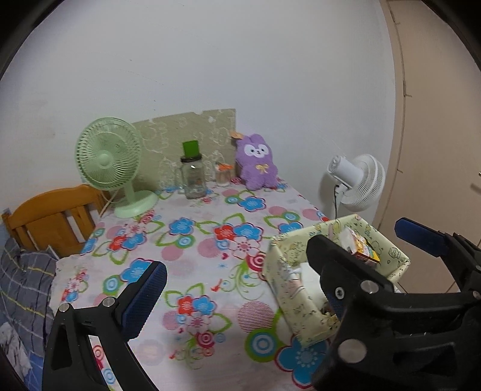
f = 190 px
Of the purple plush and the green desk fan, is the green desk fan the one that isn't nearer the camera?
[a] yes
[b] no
[b] no

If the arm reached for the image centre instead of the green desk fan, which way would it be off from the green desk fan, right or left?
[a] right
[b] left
[a] right

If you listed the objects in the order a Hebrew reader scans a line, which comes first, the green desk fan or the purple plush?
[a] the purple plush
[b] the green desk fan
[a] the purple plush

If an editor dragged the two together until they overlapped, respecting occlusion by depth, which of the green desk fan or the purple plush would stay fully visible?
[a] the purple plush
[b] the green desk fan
[b] the green desk fan

